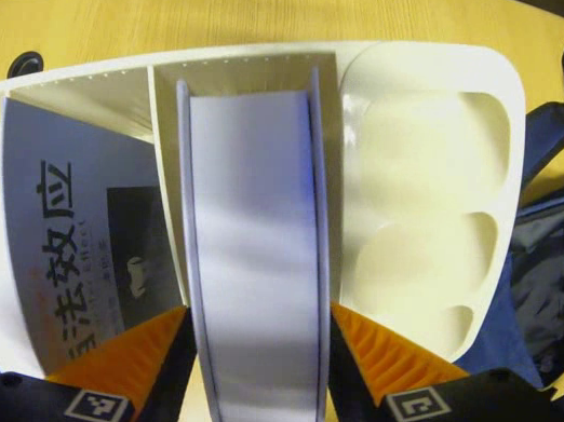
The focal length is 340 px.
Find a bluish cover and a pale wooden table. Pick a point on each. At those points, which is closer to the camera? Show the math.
Bluish cover: at (256, 264), depth ≈ 9.5 cm
Pale wooden table: at (256, 0), depth ≈ 30.8 cm
Comparison: 9.5 < 30.8
Answer: bluish cover
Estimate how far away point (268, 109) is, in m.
0.097
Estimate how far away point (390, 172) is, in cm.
14.4
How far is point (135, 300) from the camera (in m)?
0.152
